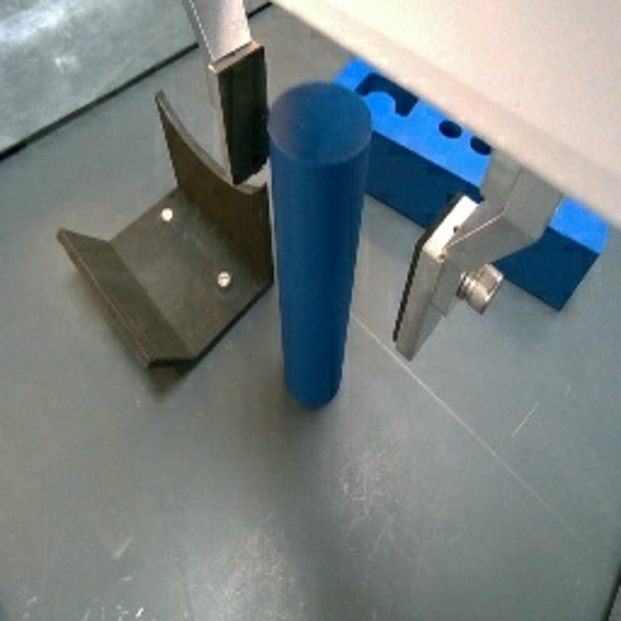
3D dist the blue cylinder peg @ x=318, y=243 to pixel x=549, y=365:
21 cm
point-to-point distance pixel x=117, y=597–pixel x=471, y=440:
22 cm
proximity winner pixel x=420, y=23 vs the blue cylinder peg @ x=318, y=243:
Pixel x=420, y=23
